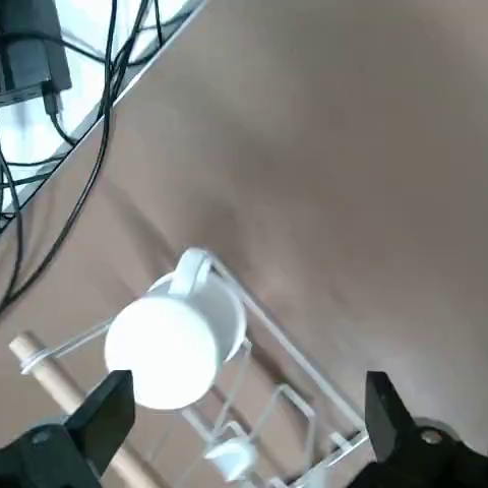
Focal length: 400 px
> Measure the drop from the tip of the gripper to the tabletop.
About 215 mm.
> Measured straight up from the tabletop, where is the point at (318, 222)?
About 0 mm.
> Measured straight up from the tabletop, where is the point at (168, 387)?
About 165 mm.
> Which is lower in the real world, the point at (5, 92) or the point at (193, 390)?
The point at (5, 92).
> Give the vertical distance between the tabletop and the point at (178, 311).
About 162 mm.
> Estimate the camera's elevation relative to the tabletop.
About 361 mm.
